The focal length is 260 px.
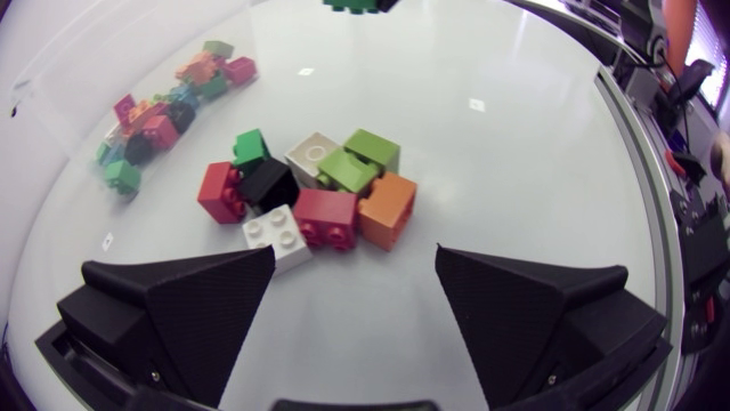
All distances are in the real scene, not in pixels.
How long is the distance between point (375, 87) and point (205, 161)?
18.2cm

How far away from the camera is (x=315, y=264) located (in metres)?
0.149

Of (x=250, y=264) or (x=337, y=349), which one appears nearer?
(x=250, y=264)

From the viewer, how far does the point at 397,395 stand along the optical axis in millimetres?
100

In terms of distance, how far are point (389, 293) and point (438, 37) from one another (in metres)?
0.365

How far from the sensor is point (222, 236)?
164 millimetres

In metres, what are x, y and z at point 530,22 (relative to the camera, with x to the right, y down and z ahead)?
(0.442, -0.410, 0.435)

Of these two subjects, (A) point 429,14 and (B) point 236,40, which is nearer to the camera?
(B) point 236,40

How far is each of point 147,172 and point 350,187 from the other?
0.220 meters

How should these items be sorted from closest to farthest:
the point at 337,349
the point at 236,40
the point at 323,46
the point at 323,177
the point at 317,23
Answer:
the point at 337,349
the point at 323,177
the point at 236,40
the point at 323,46
the point at 317,23

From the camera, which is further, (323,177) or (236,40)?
(236,40)

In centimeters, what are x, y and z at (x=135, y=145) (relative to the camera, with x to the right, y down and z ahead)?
(-20.8, -3.9, 17.8)

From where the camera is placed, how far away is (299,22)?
419 mm

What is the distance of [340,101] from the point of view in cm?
24.2

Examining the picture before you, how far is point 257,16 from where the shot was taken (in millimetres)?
504

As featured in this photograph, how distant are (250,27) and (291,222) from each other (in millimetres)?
241

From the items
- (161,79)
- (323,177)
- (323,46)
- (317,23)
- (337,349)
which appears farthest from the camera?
(317,23)

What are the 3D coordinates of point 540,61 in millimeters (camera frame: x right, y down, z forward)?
(295, -198, 296)

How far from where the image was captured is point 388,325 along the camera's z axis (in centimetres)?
12.4

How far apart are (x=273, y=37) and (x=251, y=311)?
1.437ft

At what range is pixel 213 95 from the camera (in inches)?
9.64

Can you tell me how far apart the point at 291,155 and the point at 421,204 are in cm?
9.3

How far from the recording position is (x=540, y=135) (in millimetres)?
199
